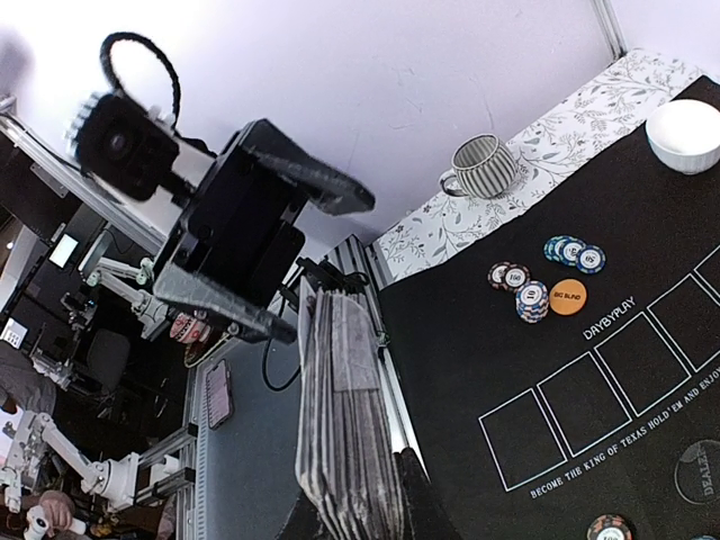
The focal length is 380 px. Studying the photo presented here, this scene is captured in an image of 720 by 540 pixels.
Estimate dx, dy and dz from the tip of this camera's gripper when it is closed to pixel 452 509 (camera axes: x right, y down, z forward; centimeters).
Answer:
(9.9, 21.3, 26.4)

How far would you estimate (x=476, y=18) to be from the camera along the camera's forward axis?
0.571 m

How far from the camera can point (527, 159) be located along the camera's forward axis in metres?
0.603

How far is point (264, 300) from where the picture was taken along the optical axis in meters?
0.216

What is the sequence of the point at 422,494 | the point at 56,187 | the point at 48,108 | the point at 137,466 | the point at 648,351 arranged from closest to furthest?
the point at 422,494, the point at 648,351, the point at 48,108, the point at 56,187, the point at 137,466

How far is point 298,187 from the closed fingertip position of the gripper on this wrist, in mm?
159

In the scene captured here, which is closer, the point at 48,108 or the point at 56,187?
the point at 48,108

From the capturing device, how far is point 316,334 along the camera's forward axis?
0.097 meters

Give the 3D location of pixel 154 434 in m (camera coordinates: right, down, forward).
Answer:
(-1.494, 1.202, 2.311)

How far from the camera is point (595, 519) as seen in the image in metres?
0.260

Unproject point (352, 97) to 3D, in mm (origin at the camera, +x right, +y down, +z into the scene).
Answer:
(-16, -301, 632)

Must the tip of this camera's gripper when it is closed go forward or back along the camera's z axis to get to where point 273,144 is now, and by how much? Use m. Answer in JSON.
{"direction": "forward", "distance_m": 0.081}

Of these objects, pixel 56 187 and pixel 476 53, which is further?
pixel 56 187

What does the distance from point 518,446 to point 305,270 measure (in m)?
0.367

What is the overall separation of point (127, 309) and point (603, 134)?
13.304 feet

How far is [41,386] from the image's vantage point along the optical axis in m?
1.993

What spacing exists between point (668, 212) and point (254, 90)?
0.655 metres

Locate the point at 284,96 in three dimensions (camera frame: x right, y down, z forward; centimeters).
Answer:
(-13.4, -29.6, 60.8)

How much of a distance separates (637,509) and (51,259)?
474.5 centimetres

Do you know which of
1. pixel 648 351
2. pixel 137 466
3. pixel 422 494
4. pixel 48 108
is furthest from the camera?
pixel 137 466

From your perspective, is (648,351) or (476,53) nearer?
(648,351)

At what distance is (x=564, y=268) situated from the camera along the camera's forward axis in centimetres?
44.5

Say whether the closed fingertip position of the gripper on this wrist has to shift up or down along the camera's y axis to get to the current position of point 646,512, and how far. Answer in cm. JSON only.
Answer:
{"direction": "down", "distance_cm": 17.0}

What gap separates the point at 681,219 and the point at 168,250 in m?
0.533

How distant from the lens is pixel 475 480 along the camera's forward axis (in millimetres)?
363

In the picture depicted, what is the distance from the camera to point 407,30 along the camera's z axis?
573 mm

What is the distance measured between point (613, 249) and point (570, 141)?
0.244m
